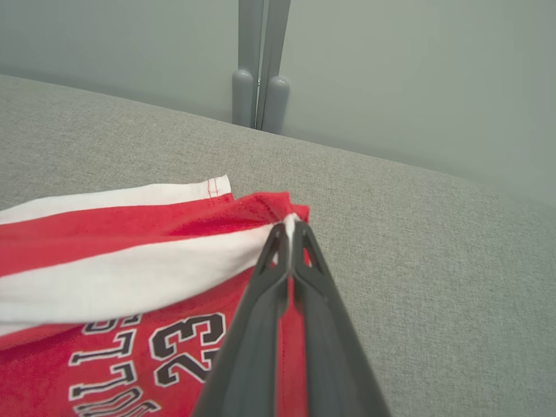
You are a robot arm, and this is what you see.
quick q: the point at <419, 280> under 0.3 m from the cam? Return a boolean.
True
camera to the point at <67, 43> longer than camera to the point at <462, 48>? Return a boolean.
True
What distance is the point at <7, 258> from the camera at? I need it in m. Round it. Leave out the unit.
0.17
